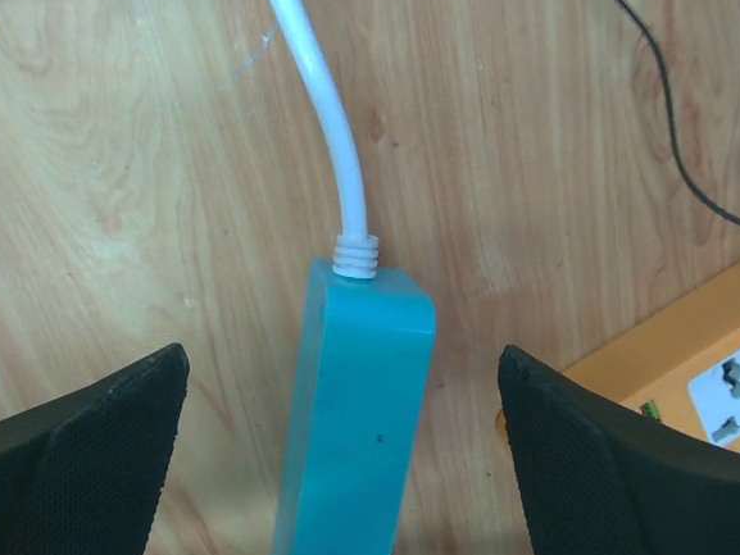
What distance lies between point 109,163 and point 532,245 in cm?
14.4

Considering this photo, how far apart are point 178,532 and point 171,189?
0.424ft

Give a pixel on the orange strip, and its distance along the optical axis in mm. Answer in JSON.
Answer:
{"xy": [709, 326], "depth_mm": 195}

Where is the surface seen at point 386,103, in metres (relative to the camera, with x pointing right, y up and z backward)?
(0.005, 0.056, -0.178)

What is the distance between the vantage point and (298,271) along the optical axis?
7.39 inches

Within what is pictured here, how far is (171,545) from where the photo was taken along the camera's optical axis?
0.207 metres

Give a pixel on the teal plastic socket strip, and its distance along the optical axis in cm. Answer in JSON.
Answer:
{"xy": [350, 415], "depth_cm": 14.8}

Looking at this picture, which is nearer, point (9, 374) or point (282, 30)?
point (282, 30)

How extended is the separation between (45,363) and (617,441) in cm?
17.6

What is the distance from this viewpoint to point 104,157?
168mm

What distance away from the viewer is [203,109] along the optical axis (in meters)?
0.169

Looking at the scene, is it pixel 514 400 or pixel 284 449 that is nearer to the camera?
pixel 514 400

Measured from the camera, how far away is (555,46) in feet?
0.599

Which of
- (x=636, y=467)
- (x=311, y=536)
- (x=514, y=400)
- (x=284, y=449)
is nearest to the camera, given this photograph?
(x=636, y=467)

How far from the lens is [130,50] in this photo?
162mm

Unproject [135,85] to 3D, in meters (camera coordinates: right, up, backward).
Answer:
(-0.070, 0.058, -0.164)

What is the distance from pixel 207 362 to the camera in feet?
0.626

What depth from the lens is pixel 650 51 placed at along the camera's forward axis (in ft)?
0.618

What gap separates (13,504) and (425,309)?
101 mm
